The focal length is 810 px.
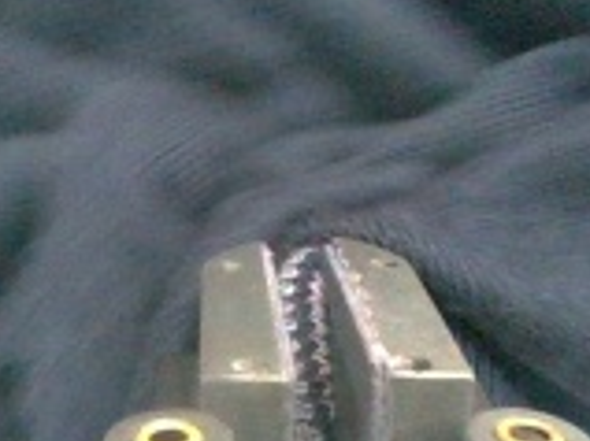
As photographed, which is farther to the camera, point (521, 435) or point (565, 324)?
point (565, 324)

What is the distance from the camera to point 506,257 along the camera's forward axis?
0.425 ft

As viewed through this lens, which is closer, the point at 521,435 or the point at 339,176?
the point at 521,435

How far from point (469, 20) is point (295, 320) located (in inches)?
4.05

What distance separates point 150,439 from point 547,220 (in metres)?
0.090

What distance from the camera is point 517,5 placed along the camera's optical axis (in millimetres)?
181

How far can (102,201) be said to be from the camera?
0.163m

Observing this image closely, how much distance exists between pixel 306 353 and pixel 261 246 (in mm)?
22

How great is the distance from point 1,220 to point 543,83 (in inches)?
4.46

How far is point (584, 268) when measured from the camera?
13.1cm

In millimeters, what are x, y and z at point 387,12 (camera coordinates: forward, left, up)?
(190, -21, 47)

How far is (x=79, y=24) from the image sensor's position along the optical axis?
0.201 meters

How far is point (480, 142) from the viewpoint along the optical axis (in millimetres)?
151

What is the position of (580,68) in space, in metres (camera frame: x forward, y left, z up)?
(0.161, -0.054, 0.029)

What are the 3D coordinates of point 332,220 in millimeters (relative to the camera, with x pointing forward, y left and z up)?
(133, -6, 0)

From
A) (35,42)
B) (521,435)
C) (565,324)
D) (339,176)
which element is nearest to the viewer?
(521,435)

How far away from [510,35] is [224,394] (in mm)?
129

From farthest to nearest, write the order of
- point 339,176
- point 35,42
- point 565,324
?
point 35,42 > point 339,176 > point 565,324

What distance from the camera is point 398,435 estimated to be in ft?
0.259

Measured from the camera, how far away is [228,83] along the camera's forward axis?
18.9cm

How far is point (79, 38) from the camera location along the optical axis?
200 millimetres

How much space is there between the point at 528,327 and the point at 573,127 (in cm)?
4.4
